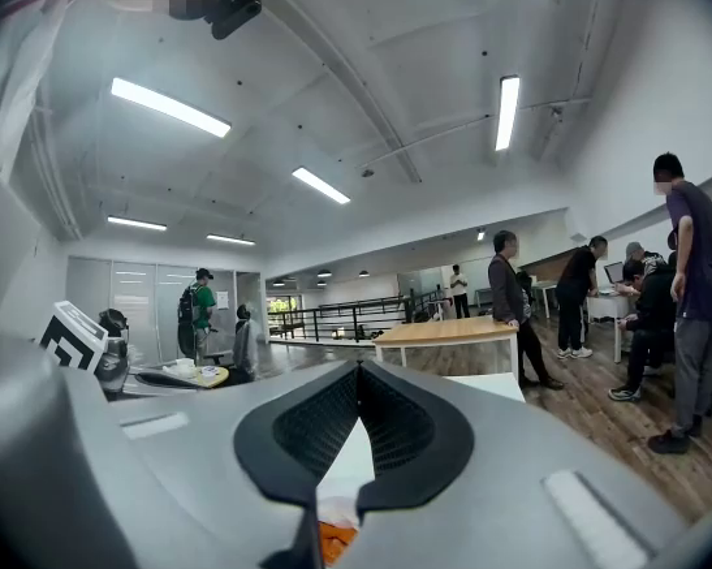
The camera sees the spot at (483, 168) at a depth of 2.671 m.
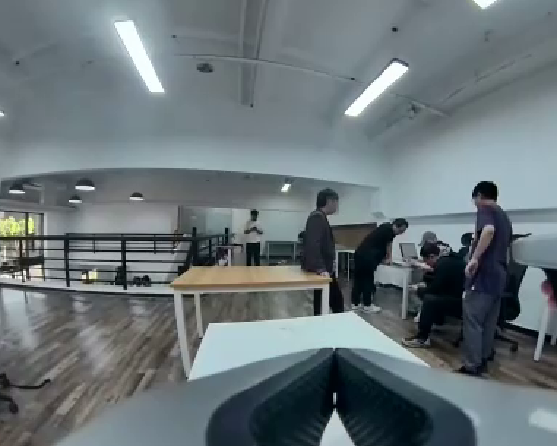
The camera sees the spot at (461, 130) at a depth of 2.153 m.
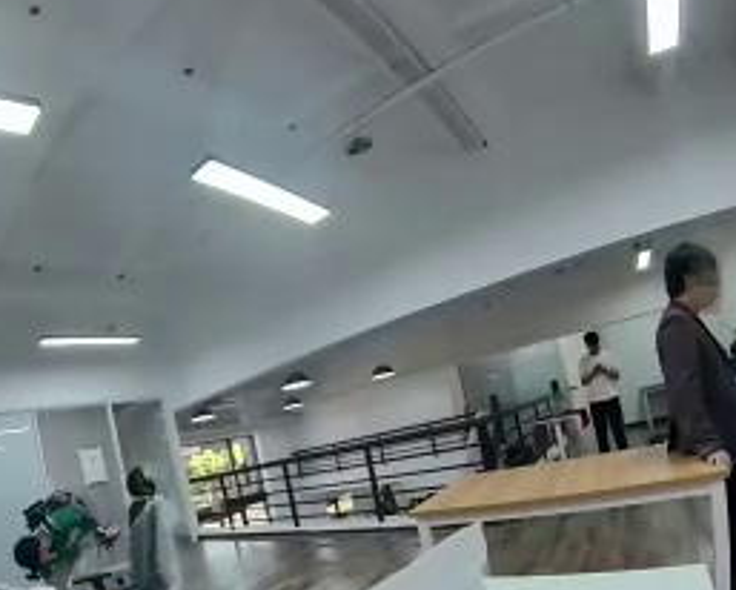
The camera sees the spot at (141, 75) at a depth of 2.387 m.
